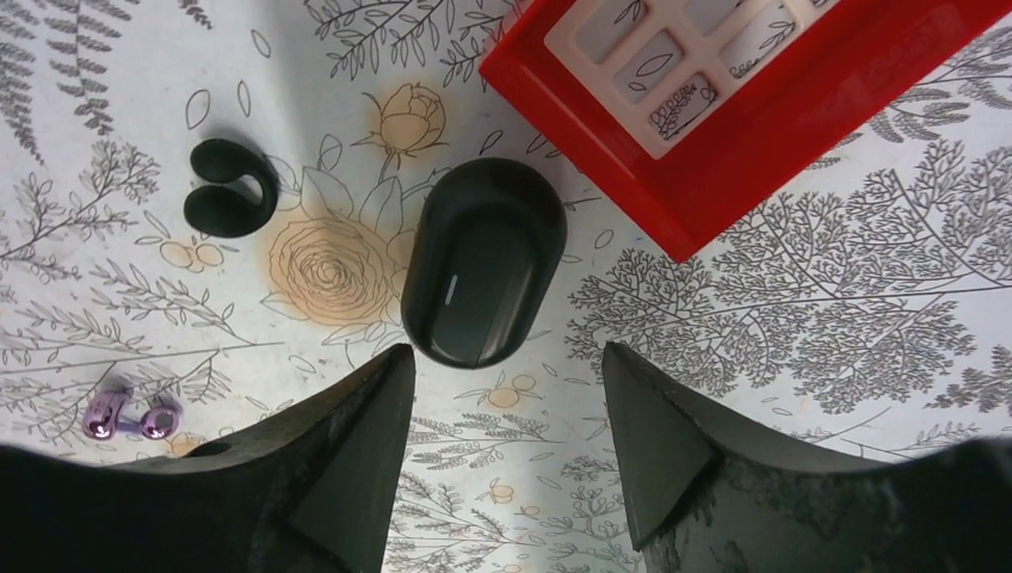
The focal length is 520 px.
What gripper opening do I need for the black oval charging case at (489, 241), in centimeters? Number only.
3.7
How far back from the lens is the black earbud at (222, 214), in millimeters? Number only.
141
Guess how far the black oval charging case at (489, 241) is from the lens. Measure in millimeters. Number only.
131
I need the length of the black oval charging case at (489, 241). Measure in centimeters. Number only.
6.1
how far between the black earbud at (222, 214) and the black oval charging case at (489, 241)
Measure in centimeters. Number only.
7.5
